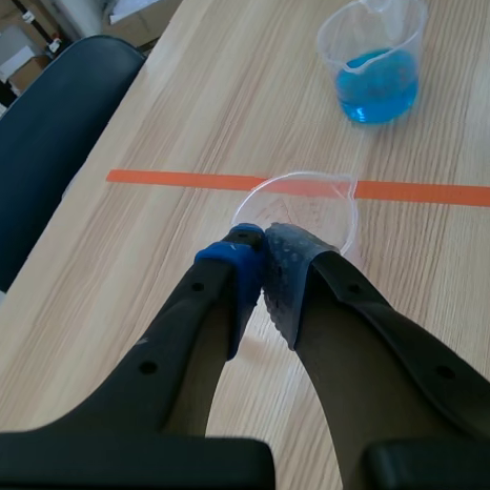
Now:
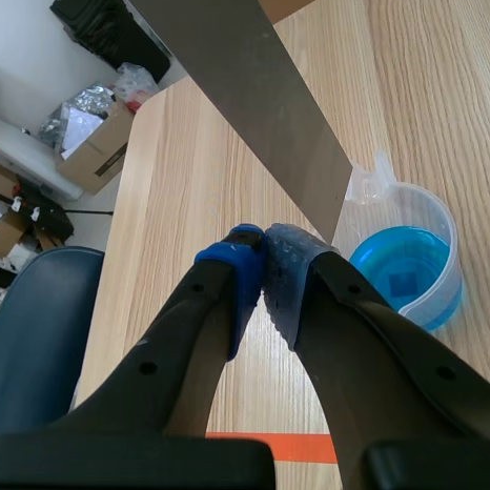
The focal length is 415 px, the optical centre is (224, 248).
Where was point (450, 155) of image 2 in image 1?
[448, 24]
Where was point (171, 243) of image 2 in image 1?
[209, 56]
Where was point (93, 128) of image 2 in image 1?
[147, 3]
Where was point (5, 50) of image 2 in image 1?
out of view
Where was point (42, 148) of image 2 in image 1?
[92, 6]
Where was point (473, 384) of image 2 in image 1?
on the gripper
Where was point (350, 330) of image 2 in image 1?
on the gripper
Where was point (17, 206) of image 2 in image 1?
[55, 47]
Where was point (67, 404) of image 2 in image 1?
[78, 165]
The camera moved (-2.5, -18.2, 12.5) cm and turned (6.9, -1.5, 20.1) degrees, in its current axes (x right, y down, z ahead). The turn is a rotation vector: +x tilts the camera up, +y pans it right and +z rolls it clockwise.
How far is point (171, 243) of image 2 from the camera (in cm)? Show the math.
Match in image 1: (209, 56)
Lens distortion: small
Corrected for the turn = (209, 56) rotated by (-6.9, 1.5, -20.1) degrees = (167, 127)
Disparity in y = 127 - 243 = -116 px
Pixels from centre = 127 - 248 = -121 px
Depth = (focal length · move down - pixels from centre · move ahead) / disparity = (415 · (-18.2) - (-121) · 12.5) / (-116) = (-7553 - (-1512.5)) / (-116) = -6040.5 / (-116) = 52.1 cm
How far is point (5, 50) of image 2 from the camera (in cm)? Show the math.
Match in image 1: out of view, so can't triangulate
Depth ≈ 203.2 cm
